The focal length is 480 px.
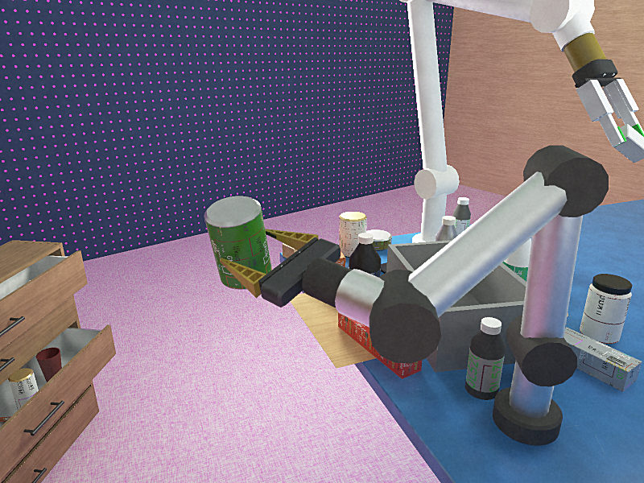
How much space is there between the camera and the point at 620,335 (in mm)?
902

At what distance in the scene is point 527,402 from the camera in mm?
673

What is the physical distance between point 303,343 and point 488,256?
6.233 ft

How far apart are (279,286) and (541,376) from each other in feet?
1.236

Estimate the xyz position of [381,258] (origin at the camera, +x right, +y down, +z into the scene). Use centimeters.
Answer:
(16.2, 4.5, 128.9)

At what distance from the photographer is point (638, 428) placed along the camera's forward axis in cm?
70.6

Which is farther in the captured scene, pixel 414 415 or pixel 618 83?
pixel 618 83

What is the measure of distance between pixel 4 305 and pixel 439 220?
1194 mm

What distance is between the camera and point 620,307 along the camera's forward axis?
0.871 metres

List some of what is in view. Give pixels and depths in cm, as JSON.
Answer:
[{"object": "bottle", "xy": [485, 361], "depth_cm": 73.9}, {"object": "block", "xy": [632, 144], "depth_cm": 84.3}, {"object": "can", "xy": [350, 231], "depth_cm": 125.9}]

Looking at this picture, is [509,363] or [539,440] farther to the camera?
[509,363]

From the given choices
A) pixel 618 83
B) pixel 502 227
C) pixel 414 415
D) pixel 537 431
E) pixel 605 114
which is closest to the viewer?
pixel 502 227

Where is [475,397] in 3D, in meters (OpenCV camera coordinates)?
(0.248, 0.251, 0.770)

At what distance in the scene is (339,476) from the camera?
159.9cm

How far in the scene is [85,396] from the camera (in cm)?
178.2

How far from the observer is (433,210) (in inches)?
49.77

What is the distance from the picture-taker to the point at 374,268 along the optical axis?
96.3 centimetres

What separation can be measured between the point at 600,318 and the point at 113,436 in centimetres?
166.7
